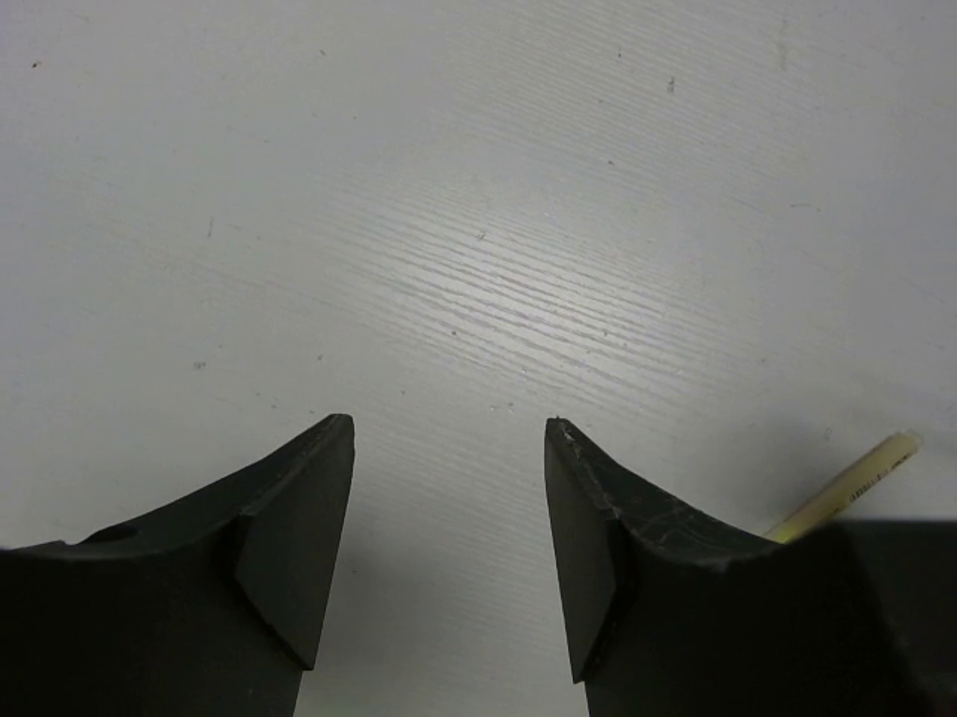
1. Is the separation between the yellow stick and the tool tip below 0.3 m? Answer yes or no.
yes
